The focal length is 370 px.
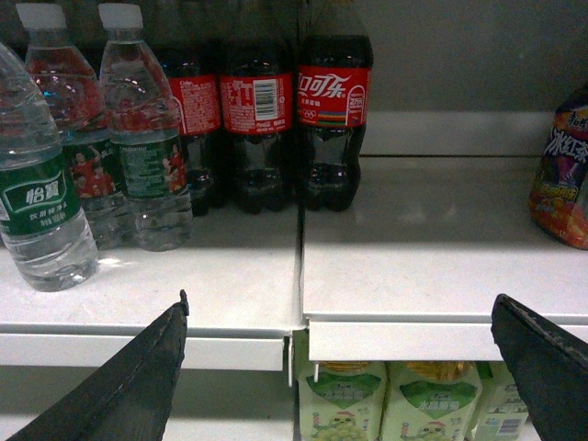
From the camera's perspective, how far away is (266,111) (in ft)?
1.242

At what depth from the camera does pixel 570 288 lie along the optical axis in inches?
12.33

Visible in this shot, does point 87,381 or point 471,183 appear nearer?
point 87,381

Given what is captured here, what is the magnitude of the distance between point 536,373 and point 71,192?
340 mm

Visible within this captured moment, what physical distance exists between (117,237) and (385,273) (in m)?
0.275

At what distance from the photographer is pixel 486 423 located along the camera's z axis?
43.3 cm

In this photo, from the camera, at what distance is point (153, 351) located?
0.079 m

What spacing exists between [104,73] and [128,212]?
13.0 cm

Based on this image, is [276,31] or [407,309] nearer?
[407,309]

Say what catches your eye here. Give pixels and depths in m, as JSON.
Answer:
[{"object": "colourful packet", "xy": [562, 175], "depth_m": 0.365}]

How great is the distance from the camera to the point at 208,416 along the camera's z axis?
0.483 metres

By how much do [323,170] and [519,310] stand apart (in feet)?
1.105

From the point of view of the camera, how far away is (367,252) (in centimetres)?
36.3

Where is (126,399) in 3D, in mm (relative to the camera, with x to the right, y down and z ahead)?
(-33, 33, 69)

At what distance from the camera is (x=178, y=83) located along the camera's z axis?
0.362 m

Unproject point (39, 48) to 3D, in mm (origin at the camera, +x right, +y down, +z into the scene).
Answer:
(-215, -147, 299)

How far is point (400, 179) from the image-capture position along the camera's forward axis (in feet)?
1.727

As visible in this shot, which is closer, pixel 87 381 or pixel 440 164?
pixel 87 381
